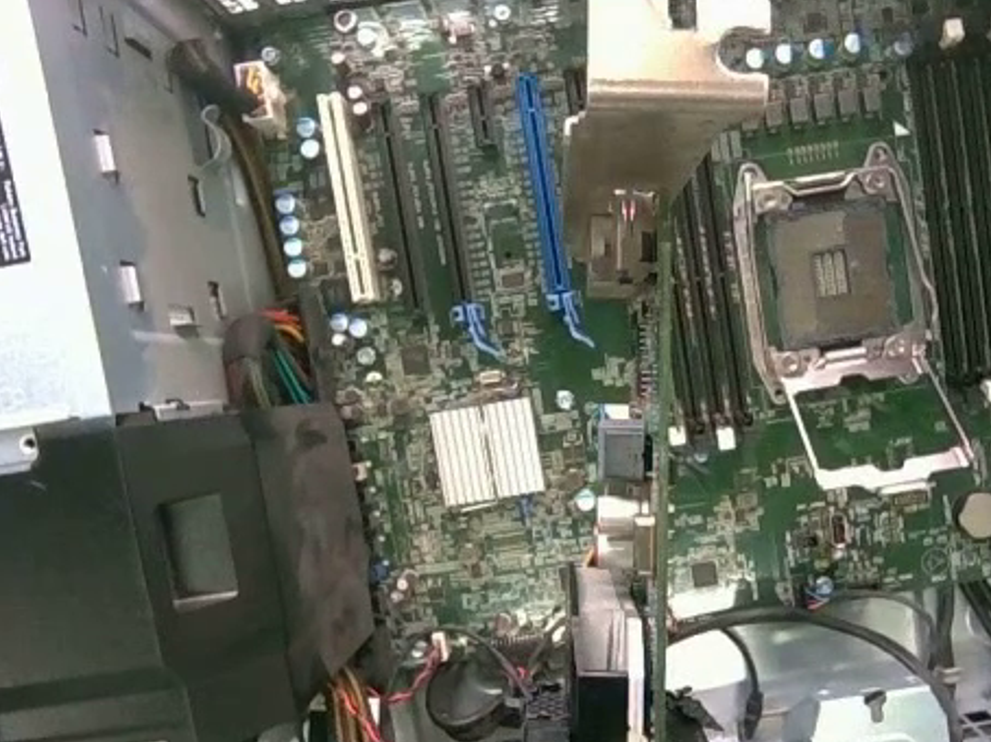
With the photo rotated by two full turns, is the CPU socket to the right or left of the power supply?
Right
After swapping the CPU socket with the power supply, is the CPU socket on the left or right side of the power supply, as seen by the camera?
Left
